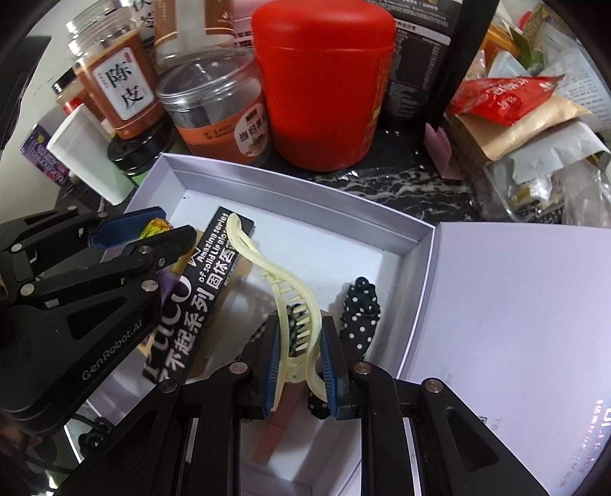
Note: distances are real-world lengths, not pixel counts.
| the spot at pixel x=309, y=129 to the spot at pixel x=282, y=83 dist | 4.4 cm. |
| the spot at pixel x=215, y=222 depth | 14.2 cm. |
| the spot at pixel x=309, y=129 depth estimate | 16.1 cm. |
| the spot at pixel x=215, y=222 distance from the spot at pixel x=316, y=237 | 8.2 cm. |
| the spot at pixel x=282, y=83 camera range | 12.7 cm. |
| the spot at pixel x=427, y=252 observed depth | 13.0 cm. |
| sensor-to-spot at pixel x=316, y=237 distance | 18.9 cm. |
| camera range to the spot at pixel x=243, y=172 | 15.4 cm. |
